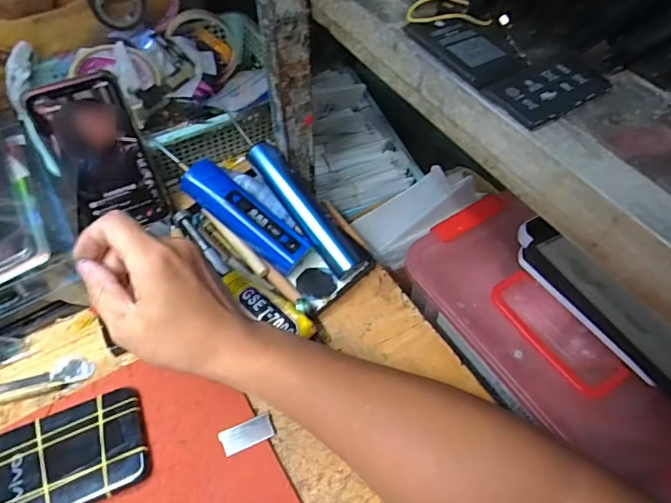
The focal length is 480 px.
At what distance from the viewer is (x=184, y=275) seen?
1.046 feet

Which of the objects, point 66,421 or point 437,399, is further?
point 66,421

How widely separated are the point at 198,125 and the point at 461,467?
0.378 metres

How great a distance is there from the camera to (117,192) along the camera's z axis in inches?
17.89

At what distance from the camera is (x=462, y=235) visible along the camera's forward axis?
515 mm

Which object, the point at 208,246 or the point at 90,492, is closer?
the point at 90,492

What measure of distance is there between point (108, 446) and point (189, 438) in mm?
57

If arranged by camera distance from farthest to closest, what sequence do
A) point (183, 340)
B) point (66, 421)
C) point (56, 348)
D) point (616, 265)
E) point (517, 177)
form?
1. point (56, 348)
2. point (66, 421)
3. point (183, 340)
4. point (517, 177)
5. point (616, 265)

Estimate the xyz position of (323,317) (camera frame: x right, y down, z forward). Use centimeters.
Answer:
(-1.1, 6.0, 43.4)

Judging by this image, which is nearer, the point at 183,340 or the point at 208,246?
the point at 183,340

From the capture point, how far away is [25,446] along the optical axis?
35.6cm

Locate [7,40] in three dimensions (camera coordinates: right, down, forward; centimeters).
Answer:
(-34.1, -22.0, 49.9)

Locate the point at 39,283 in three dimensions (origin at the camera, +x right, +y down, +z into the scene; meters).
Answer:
(-0.261, 0.028, 0.424)

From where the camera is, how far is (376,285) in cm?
45.0

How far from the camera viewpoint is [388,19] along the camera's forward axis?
0.292 m

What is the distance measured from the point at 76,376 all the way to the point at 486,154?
36.4 centimetres

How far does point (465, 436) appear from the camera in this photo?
1.022 feet

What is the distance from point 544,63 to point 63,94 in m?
0.365

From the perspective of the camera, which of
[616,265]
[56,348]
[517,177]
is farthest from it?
[56,348]

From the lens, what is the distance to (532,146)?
0.233 meters

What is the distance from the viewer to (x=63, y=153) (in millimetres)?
417

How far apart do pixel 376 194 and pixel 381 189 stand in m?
0.013

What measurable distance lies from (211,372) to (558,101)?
0.261 meters
